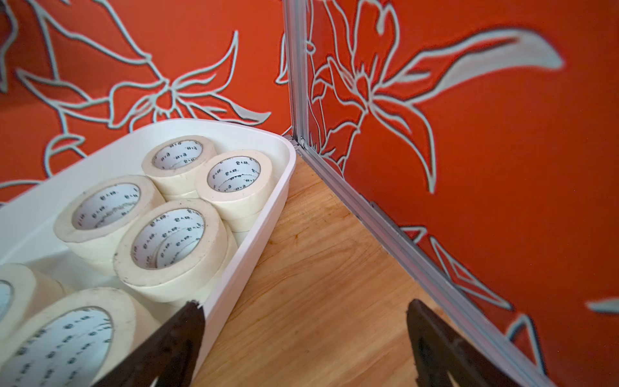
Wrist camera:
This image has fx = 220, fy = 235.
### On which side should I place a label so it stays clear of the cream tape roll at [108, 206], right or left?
right

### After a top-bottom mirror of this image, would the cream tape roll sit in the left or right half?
left

